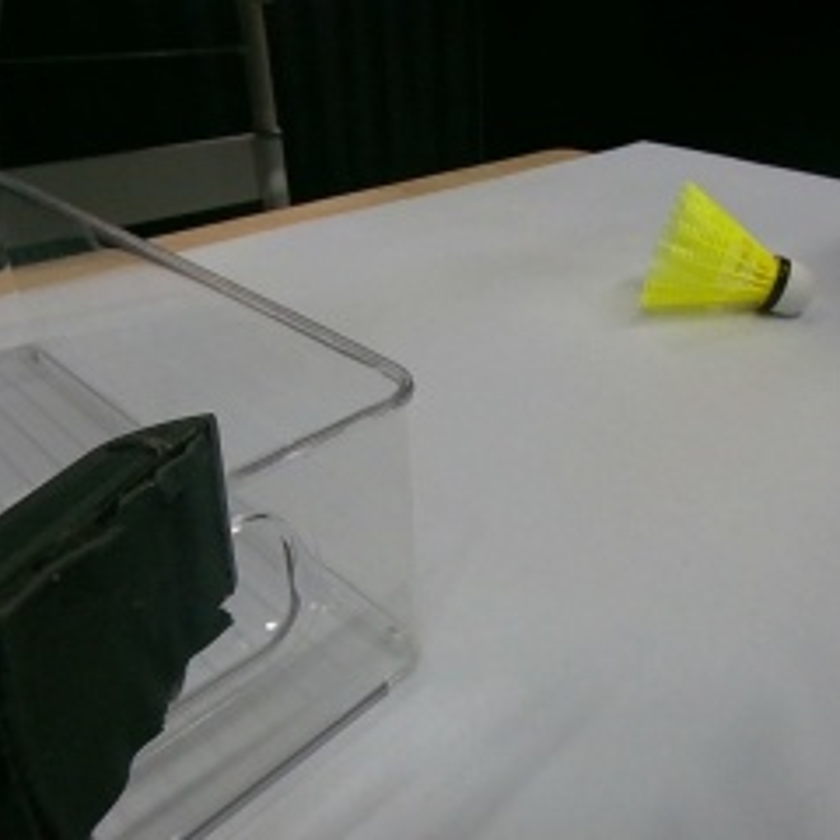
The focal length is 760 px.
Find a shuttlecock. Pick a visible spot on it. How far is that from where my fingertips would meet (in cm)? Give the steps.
Where the fingertips would meet: pixel (597, 470), depth: about 11.4 cm
Shuttlecock: pixel (715, 271), depth: about 36.4 cm
Ahead = object depth - fingertip depth = 36.4 - 11.4 = 25.0 cm
Right of the fingertips: about 7.8 cm
Down from the fingertips: about -7.9 cm
Distance = sqrt(ahead^2 + right^2 + down^2) = sqrt(25.0^2 + 7.8^2 + (-7.9)^2) = 27.4 cm
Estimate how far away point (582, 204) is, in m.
0.54
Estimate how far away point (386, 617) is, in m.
0.17
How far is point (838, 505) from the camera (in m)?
0.25
